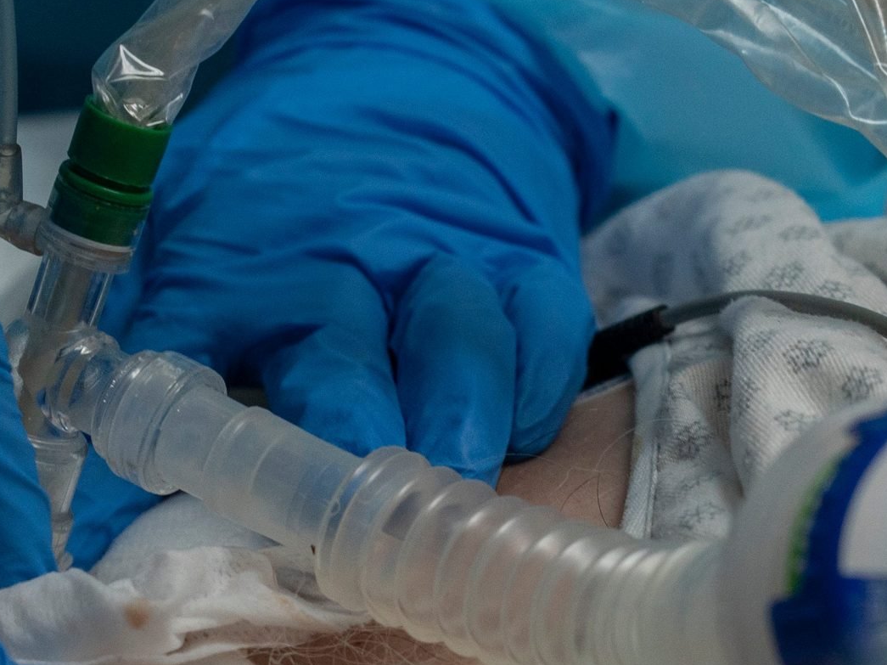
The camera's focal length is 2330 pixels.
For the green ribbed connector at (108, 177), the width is 0.017 meters.
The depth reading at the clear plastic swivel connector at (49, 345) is 0.457 meters.
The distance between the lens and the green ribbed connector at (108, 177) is 0.442 meters.
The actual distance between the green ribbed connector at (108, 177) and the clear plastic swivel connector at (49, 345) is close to 0.037 meters.
